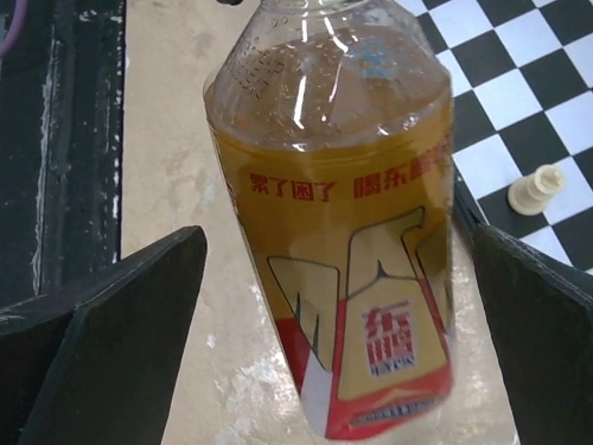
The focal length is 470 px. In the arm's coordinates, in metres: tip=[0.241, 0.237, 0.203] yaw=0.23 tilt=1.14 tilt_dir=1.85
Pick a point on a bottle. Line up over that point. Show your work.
Bottle: at (330, 102)
Going straight down, the gripper lands at: (337, 236)
Gap right in the image ≈ 0.006 m
Gap up in the image ≈ 0.020 m
Image right, in the arm's axes = (cos(yaw), sin(yaw)) = (cos(0.23), sin(0.23)) = (0.974, 0.228)
Image up, in the arm's axes = (-sin(yaw), cos(yaw)) = (-0.228, 0.974)
Move = gap right · image right + gap up · image up = 0.006 · (0.974, 0.228) + 0.020 · (-0.228, 0.974) = (0.001, 0.021) m
Target = tip + move = (0.241, 0.237) + (0.001, 0.021) = (0.242, 0.258) m
Length of the move = √(0.001² + 0.021²) = 0.021 m
Lined up before moving (within 0.02 m)? 0.021 ≥ 0.02, so no
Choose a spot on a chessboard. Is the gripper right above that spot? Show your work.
Chessboard: at (575, 55)
Going straight down, the gripper lands at: (337, 236)
Gap right in the image ≈ 0.149 m
Gap up in the image ≈ 0.149 m
Image right, in the arm's axes = (cos(yaw), sin(yaw)) = (cos(0.23), sin(0.23)) = (0.974, 0.228)
Image up, in the arm's axes = (-sin(yaw), cos(yaw)) = (-0.228, 0.974)
Move = gap right · image right + gap up · image up = 0.149 · (0.974, 0.228) + 0.149 · (-0.228, 0.974) = (0.111, 0.179) m
Target = tip + move = (0.241, 0.237) + (0.111, 0.179) = (0.352, 0.416) m
Length of the move = √(0.111² + 0.179²) = 0.211 m
Lined up (within 0.02 m)? 0.211 ≥ 0.02, so no
